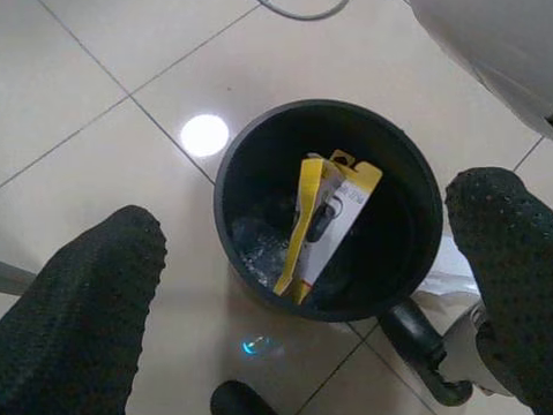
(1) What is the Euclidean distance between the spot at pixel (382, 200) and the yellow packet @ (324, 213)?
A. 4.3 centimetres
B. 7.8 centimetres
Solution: B.
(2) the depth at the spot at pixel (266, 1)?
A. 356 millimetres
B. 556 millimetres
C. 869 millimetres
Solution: C.
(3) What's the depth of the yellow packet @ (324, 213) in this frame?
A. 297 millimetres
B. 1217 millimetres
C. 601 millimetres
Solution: C.
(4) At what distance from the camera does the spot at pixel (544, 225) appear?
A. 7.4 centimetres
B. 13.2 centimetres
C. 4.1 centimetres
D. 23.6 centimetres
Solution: A.
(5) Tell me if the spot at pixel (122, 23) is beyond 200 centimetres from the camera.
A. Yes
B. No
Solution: B.
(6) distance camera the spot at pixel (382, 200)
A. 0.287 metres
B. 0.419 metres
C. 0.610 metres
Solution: C.
